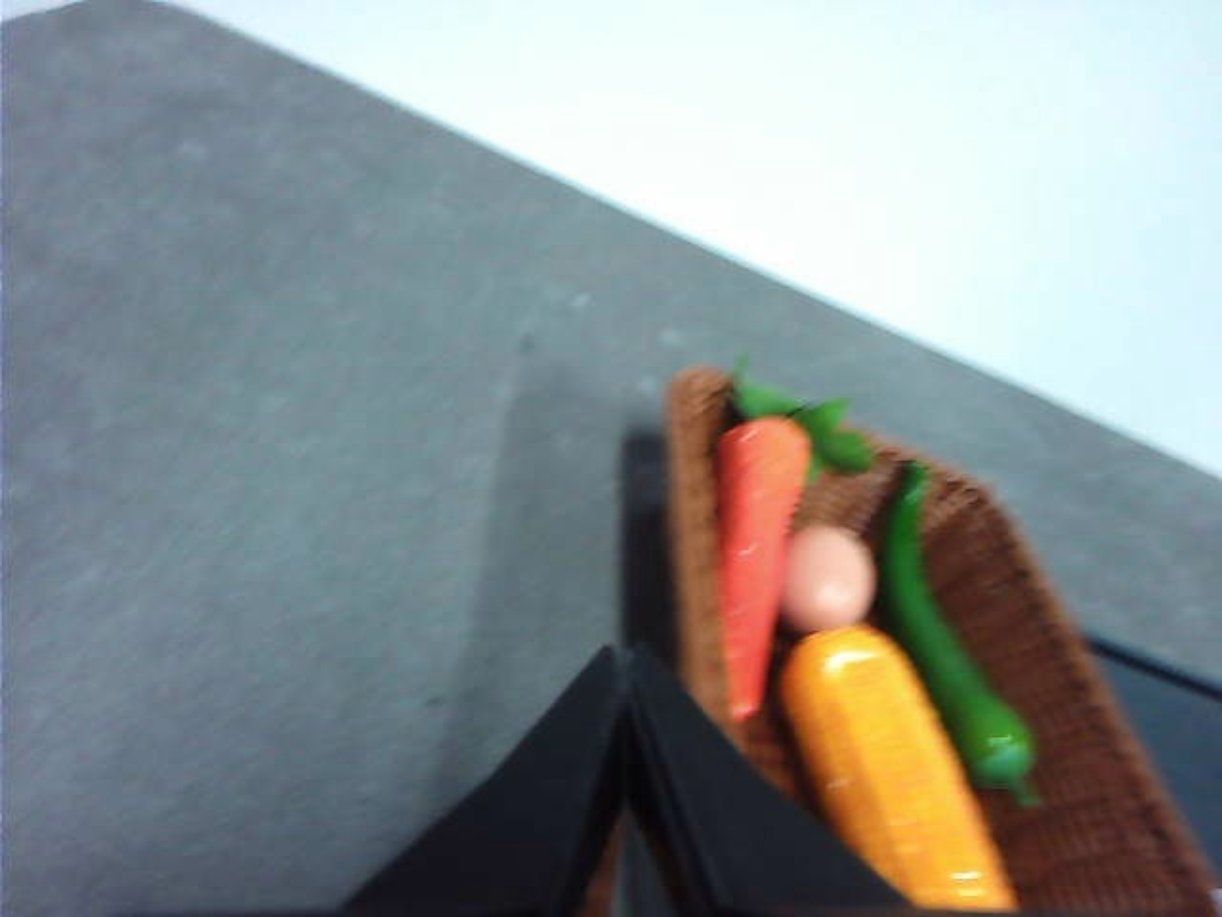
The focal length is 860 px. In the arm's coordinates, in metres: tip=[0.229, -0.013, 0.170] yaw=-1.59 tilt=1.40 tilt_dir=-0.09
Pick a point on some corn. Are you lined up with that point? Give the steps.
Corn: at (888, 767)
Where the gripper would land if lowered vertically: below the picture
Offset right in the picture ≈ 0.137 m
Offset up in the picture ≈ 0.103 m
Picture right, in the arm's axes = (cos(yaw), sin(yaw)) = (cos(-1.59), sin(-1.59)) = (-0.019, -1.000)
Picture up, in the arm's axes = (-sin(yaw), cos(yaw)) = (1.000, -0.019)
Move = offset right × picture right + offset up × picture up = 0.137 × (-0.019, -1.000) + 0.103 × (1.000, -0.019) = (0.100, -0.139) m
New position = tip + move = (0.229, -0.013) + (0.100, -0.139) = (0.329, -0.152) m
Length of the move = √(0.100² + (-0.139)²) = 0.171 m
Lined up (within 0.02 m)? 0.171 ≥ 0.02, so no
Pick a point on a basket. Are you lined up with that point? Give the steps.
Basket: at (1060, 747)
Where the gripper would land if lowered vertically: below the picture
Offset right in the picture ≈ 0.236 m
Offset up in the picture ≈ 0.151 m
Picture right, in the arm's axes = (cos(yaw), sin(yaw)) = (cos(-1.59), sin(-1.59)) = (-0.019, -1.000)
Picture up, in the arm's axes = (-sin(yaw), cos(yaw)) = (1.000, -0.019)
Move = offset right × picture right + offset up × picture up = 0.236 × (-0.019, -1.000) + 0.151 × (1.000, -0.019) = (0.147, -0.239) m
New position = tip + move = (0.229, -0.013) + (0.147, -0.239) = (0.376, -0.252) m
Length of the move = √(0.147² + (-0.239)²) = 0.281 m
Lined up (within 0.02 m)? 0.281 ≥ 0.02, so no
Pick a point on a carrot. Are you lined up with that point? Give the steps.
Carrot: at (758, 537)
Where the gripper would land if lowered vertically: below the picture
Offset right in the picture ≈ 0.100 m
Offset up in the picture ≈ 0.201 m
Picture right, in the arm's axes = (cos(yaw), sin(yaw)) = (cos(-1.59), sin(-1.59)) = (-0.019, -1.000)
Picture up, in the arm's axes = (-sin(yaw), cos(yaw)) = (1.000, -0.019)
Move = offset right × picture right + offset up × picture up = 0.100 × (-0.019, -1.000) + 0.201 × (1.000, -0.019) = (0.199, -0.104) m
New position = tip + move = (0.229, -0.013) + (0.199, -0.104) = (0.428, -0.117) m
Length of the move = √(0.199² + (-0.104)²) = 0.225 m
Lined up (within 0.02 m)? 0.225 ≥ 0.02, so no
